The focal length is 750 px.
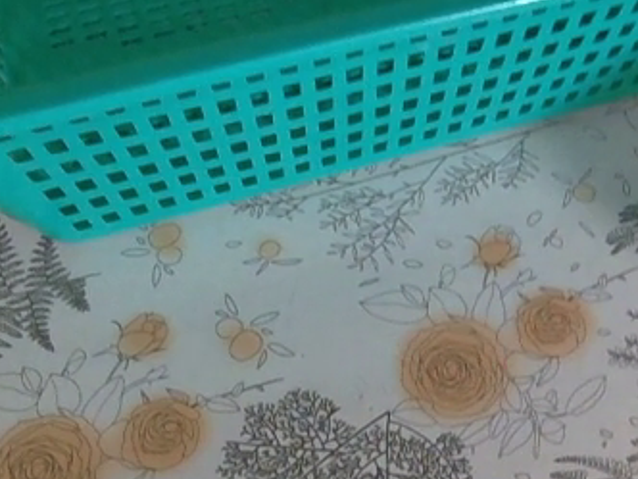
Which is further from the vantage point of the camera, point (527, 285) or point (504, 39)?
point (527, 285)

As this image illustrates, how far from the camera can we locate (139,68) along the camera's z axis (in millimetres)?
215

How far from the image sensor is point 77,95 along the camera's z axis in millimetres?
212

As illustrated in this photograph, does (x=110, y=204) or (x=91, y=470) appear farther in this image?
(x=110, y=204)

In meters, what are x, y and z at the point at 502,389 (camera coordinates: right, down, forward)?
(0.066, 0.054, 0.262)

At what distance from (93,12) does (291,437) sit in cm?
23.4

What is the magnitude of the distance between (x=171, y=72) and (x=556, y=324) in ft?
0.529

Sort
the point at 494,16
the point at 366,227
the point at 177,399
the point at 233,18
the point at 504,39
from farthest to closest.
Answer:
the point at 233,18 > the point at 366,227 > the point at 177,399 > the point at 504,39 > the point at 494,16

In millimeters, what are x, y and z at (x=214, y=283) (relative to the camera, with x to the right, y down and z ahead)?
(-40, 18, 300)

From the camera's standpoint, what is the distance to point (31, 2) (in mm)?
388

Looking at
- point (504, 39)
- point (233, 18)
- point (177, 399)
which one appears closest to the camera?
point (504, 39)

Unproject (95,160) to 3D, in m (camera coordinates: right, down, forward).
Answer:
(-0.071, -0.025, 0.258)

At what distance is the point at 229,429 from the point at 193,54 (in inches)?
5.01

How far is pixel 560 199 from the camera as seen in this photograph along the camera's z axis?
1.000 ft

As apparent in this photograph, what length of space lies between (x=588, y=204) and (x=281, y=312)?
13.4cm

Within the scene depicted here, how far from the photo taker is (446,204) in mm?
309

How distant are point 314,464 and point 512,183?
0.142 metres

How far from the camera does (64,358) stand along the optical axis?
289mm

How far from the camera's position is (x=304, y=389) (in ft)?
0.891

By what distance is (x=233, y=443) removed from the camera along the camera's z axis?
0.263m

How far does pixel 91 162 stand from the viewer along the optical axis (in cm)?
25.9

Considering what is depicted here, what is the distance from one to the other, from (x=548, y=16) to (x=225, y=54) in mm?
109

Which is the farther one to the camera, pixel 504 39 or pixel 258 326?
pixel 258 326
